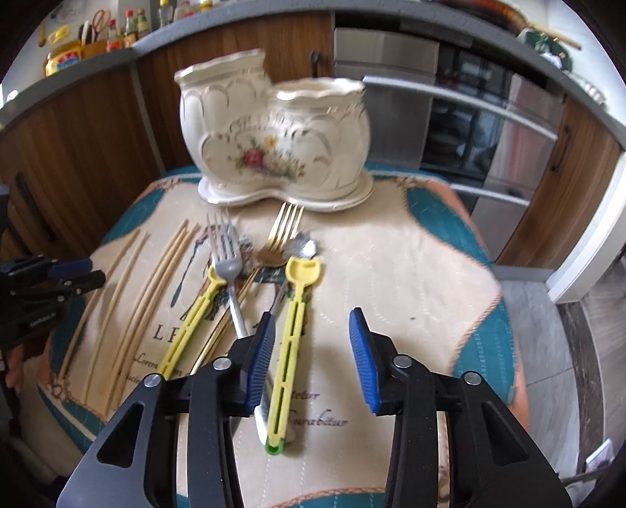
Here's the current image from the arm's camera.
What distance is the spot at pixel [475, 152] from the camera at? 430 millimeters
What distance is the spot at pixel [159, 108] from the camera at? 416 millimeters
What distance is the spot at pixel [278, 117] from the camera at? 159 millimeters
What distance is the spot at pixel [201, 275] from the camera at? 183 millimeters
What distance is the spot at pixel [459, 131] from the camera at? 403 millimeters
What distance is the spot at pixel [379, 350] from the camera at? 88 millimeters
